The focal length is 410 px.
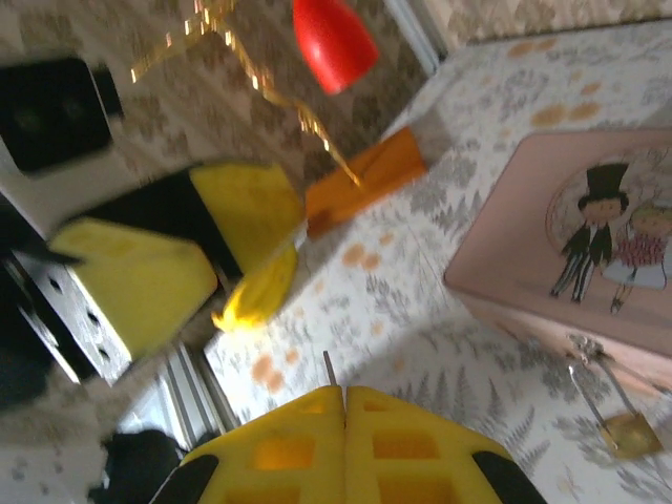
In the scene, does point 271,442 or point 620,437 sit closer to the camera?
point 271,442

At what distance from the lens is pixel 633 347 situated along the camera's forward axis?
0.790 feet

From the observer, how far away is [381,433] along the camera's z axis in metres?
0.071

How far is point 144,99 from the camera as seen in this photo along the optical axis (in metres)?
0.591

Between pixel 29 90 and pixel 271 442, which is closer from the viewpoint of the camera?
pixel 271 442

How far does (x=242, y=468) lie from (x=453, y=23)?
2.734ft

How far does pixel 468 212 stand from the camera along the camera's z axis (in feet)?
1.633

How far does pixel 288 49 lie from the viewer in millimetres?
675

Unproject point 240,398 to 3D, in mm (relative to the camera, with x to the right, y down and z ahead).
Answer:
(-135, 202, 561)

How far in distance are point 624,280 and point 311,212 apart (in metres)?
0.493

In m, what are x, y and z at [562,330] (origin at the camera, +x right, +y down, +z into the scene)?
(0.151, 0.053, 0.276)

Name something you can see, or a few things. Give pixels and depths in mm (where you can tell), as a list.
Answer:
- padlock (628,433): 271 mm
- key (328,369)

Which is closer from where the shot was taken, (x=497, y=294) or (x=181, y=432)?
(x=497, y=294)

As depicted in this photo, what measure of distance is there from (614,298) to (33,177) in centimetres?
32.2

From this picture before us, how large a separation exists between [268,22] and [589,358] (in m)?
0.637

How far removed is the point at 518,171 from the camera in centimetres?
37.1

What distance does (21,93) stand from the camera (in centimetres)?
15.1

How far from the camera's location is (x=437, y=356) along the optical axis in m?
0.415
